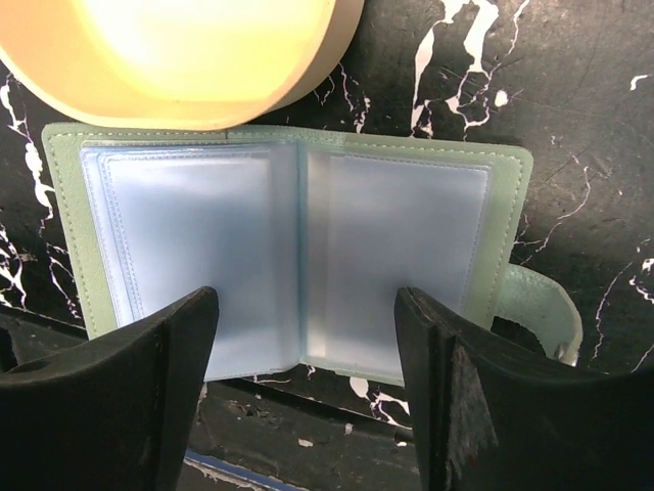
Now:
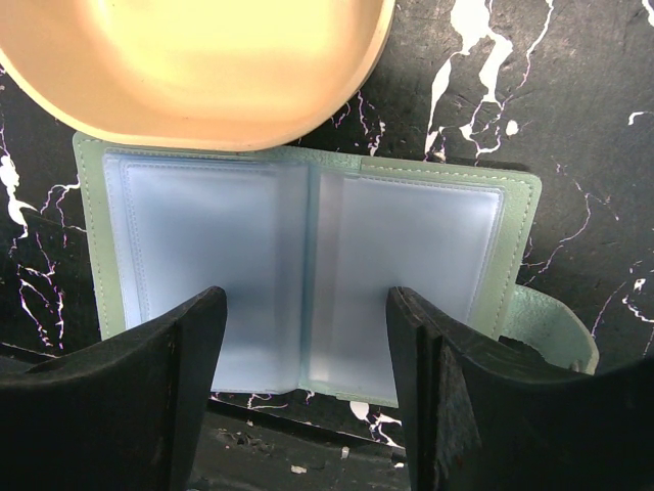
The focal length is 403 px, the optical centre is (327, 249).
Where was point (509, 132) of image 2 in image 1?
[498, 103]
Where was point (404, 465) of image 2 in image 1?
[407, 447]
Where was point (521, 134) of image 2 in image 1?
[511, 105]
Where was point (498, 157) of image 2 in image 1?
[487, 130]
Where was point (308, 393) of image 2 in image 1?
[309, 369]
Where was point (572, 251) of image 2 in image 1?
[572, 228]
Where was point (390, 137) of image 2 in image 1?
[376, 113]
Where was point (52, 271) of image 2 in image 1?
hidden
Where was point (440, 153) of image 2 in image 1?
[427, 128]
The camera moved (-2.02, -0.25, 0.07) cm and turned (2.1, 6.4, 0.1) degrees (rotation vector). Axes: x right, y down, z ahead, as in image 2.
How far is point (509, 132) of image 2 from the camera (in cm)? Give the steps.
In image 1: (498, 103)
Lens distortion: small
With the camera's turn undone = (498, 103) rotated by (-2.1, -6.4, -0.1) degrees = (445, 125)
Disparity in x = 445 − 509 = -64 px
Pixels from centre = 445 − 327 = 118 px
Depth = (focal length × move right − pixels from centre × move ahead) ÷ disparity = (403 × (-2.02) − 118 × 0.07) ÷ (-64) = (-814.06 − 8.26) ÷ (-64) = -822.32 ÷ (-64) = 12.8 cm
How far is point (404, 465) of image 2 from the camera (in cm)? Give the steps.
In image 1: (407, 447)
Lens distortion: small
With the camera's turn undone = (407, 447) rotated by (-2.1, -6.4, -0.1) degrees = (362, 462)
Disparity in x = 362 − 404 = -42 px
Pixels from centre = 362 − 327 = 35 px
Depth = (focal length × move right − pixels from centre × move ahead) ÷ disparity = (403 × (-2.02) − 35 × 0.07) ÷ (-42) = (-814.06 − 2.45) ÷ (-42) = -816.51 ÷ (-42) = 19.4 cm
